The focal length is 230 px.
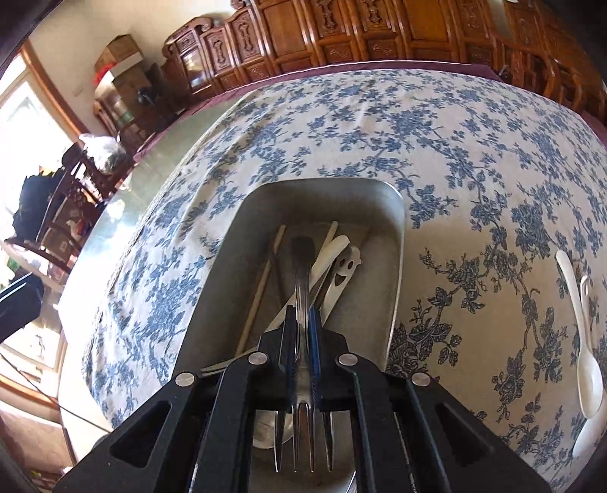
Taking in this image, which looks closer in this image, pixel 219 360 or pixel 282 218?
pixel 219 360

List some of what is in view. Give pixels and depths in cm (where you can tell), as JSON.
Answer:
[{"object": "grey metal tray", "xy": [394, 242], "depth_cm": 17.6}, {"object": "metal fork", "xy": [302, 265]}, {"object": "white spoon", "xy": [330, 253], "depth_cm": 16.6}]

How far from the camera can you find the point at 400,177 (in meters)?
0.213

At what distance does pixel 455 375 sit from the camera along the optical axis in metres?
0.115

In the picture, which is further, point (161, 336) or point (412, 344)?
point (161, 336)

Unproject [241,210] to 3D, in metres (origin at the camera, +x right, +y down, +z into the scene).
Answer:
(-0.047, -0.036, 0.177)

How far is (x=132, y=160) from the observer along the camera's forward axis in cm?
121.4

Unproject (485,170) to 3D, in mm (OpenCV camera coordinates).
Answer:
(199, -93, 183)

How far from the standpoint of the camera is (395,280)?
0.163 metres

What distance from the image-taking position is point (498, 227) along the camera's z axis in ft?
0.496

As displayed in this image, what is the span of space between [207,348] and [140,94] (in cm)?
182.2

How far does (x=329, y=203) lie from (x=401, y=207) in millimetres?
64

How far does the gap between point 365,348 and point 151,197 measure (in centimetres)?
46.3

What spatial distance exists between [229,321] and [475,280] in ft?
0.629

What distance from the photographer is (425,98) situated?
0.284 m

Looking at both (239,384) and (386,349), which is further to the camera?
(386,349)

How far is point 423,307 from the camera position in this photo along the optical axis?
147mm

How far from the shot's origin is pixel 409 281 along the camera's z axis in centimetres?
16.1
